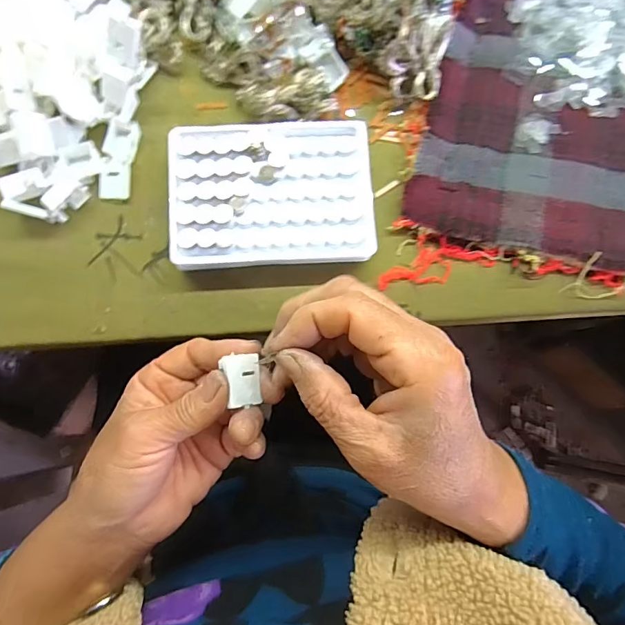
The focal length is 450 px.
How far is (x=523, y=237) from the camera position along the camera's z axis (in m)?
0.307

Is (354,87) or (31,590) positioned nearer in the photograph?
(31,590)

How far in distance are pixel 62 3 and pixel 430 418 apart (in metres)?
0.363

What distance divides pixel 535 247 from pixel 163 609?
32.2cm

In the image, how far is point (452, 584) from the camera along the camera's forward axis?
0.199 m

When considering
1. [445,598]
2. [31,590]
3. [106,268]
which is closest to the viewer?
[445,598]

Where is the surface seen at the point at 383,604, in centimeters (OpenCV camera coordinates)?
(3.1, 13.0, 19.4)

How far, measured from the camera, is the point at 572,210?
31.4 cm

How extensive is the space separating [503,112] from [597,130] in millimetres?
68

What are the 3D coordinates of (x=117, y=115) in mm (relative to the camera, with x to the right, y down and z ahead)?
(-136, -136, 312)

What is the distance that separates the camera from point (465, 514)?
205 millimetres

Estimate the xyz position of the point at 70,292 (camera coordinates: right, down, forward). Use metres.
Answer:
(-0.161, -0.013, 0.291)

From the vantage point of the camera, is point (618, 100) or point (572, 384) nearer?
point (618, 100)

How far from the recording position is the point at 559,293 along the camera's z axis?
0.317 metres

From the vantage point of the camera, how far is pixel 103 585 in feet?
0.794

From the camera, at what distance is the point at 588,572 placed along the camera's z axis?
0.236m

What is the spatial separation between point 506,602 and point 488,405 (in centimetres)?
93.5

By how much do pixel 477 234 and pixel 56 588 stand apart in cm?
32.9

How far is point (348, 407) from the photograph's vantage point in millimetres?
189

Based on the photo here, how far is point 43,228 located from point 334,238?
7.80 inches

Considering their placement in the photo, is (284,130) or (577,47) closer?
(284,130)

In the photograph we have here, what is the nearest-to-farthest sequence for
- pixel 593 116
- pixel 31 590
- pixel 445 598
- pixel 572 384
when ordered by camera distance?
pixel 445 598
pixel 31 590
pixel 593 116
pixel 572 384

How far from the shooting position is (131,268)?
0.299 metres
